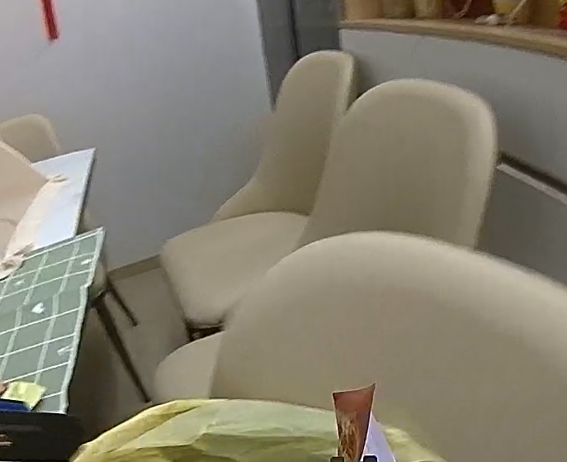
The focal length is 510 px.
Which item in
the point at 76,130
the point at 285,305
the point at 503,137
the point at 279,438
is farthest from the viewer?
the point at 76,130

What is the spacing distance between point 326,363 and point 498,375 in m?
0.112

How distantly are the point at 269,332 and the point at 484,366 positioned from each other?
0.489ft

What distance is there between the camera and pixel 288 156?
138.1cm

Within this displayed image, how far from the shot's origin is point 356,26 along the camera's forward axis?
1.174 meters

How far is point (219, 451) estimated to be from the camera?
0.292m

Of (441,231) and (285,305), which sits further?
(441,231)

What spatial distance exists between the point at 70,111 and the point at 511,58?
1.766m

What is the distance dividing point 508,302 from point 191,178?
2.064 metres

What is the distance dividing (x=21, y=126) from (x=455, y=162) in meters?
1.438

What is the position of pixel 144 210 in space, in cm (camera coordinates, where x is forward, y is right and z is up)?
(221.2, -61.1, 10.8)

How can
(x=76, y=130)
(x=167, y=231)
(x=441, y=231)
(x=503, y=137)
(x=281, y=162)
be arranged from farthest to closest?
(x=167, y=231) > (x=76, y=130) > (x=281, y=162) > (x=503, y=137) > (x=441, y=231)

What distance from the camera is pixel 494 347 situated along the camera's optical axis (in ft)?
0.780

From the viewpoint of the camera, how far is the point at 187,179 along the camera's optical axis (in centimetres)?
221.3

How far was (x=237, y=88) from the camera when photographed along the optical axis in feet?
6.955

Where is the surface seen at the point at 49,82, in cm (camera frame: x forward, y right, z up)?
(188.5, -95.3, 64.7)

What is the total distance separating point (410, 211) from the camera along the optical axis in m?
0.725

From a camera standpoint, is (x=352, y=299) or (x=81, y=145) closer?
(x=352, y=299)

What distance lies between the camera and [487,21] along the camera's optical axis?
2.816 ft

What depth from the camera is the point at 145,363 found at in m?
1.684

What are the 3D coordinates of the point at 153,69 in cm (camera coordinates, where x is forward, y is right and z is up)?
(199.7, -53.6, 67.8)

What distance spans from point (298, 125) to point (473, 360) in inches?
43.83

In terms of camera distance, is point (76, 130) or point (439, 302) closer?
point (439, 302)
